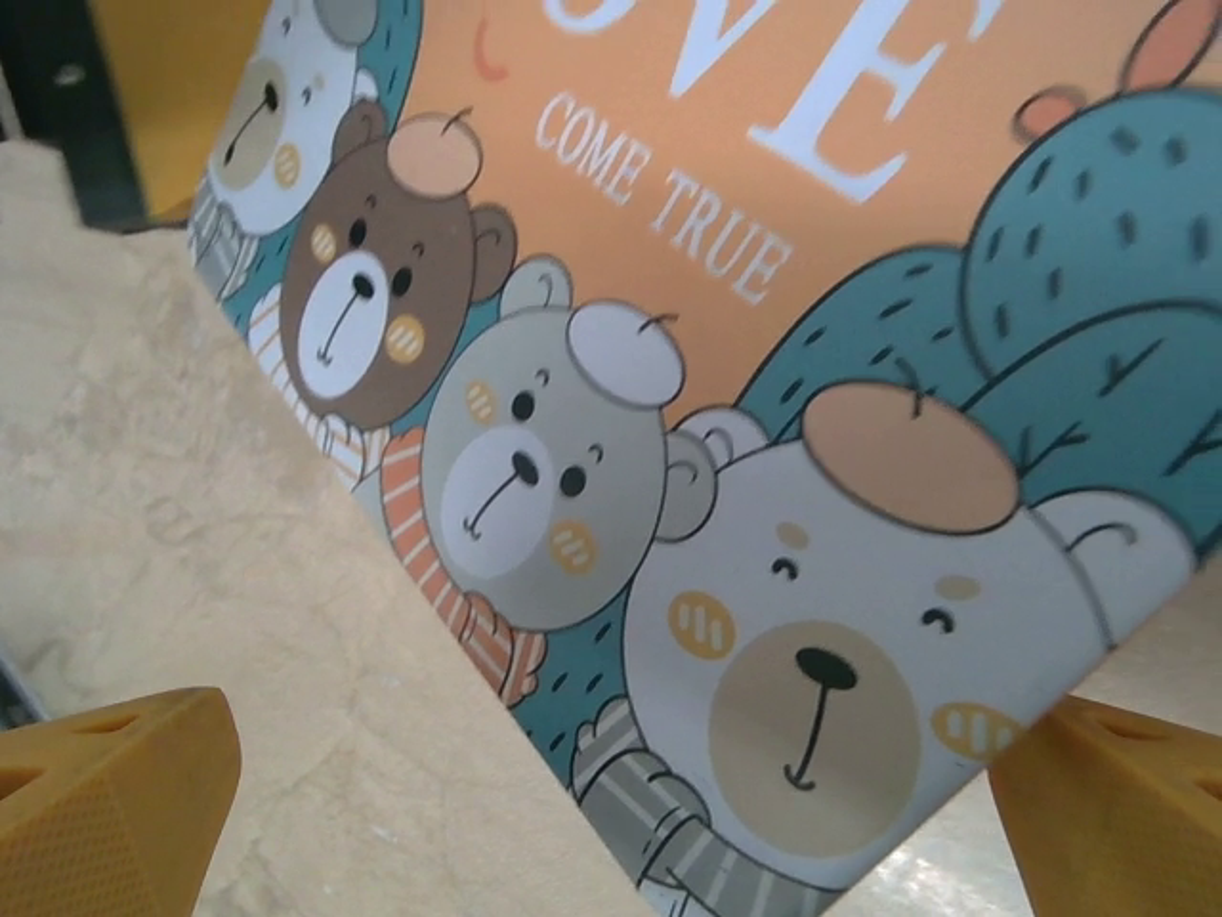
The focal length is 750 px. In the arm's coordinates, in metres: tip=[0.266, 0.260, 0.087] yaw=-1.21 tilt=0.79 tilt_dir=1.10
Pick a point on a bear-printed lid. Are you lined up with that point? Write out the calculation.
Bear-printed lid: at (821, 383)
Going straight down, the gripper lands at: (622, 739)
Gap right in the picture ≈ 0.029 m
Gap up in the picture ≈ 0.041 m
Picture right, in the arm's axes = (cos(yaw), sin(yaw)) = (cos(-1.21), sin(-1.21)) = (0.353, -0.936)
Picture up, in the arm's axes = (-sin(yaw), cos(yaw)) = (0.936, 0.353)
Move = gap right × picture right + gap up × picture up = 0.029 × (0.353, -0.936) + 0.041 × (0.936, 0.353) = (0.049, -0.013) m
Goal = tip + move = (0.266, 0.260) + (0.049, -0.013) = (0.315, 0.247) m
Length of the move = √(0.049² + (-0.013)²) = 0.051 m
Lined up (within 0.02 m)? 0.051 ≥ 0.02, so no
